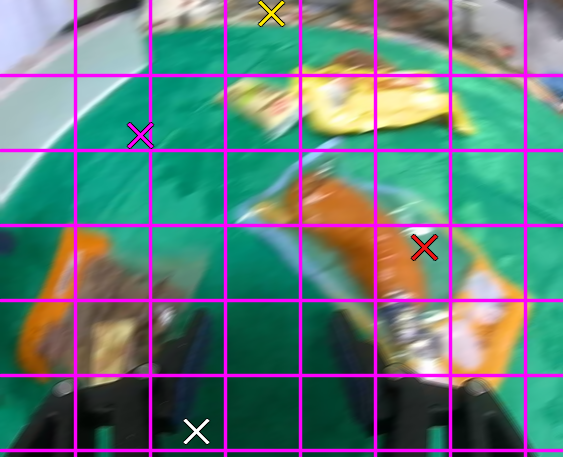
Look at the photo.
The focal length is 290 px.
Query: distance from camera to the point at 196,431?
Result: ~10.4 cm
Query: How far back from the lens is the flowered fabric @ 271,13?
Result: ~86.2 cm
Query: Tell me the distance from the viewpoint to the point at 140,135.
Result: ~24.4 cm
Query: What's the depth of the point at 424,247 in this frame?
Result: ~16.0 cm
